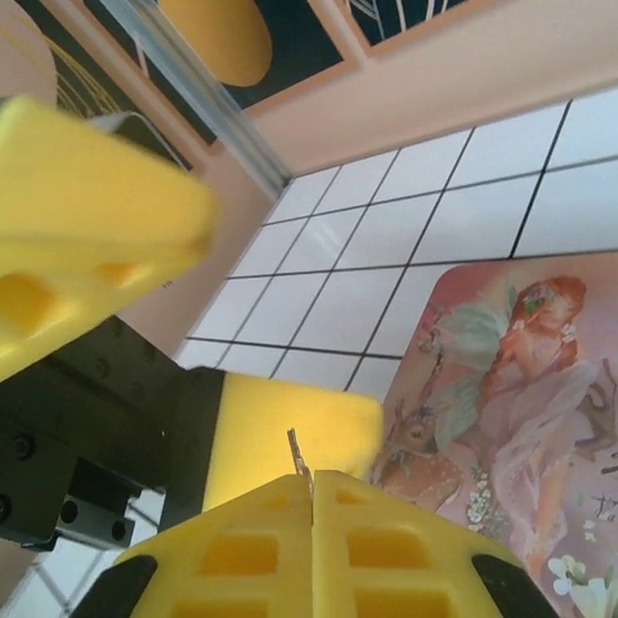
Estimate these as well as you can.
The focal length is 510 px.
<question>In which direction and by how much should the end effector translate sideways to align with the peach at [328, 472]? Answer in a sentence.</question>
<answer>I can't tell, because I don't see any peach.</answer>
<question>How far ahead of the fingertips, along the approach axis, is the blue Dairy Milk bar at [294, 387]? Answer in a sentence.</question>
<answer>I don't see the blue Dairy Milk bar anywhere in the frame.</answer>
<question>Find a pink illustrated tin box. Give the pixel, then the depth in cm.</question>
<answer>[559, 386], 21.7cm</answer>
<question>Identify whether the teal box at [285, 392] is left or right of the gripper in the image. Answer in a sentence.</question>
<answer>There isn't a teal box in this view.</answer>
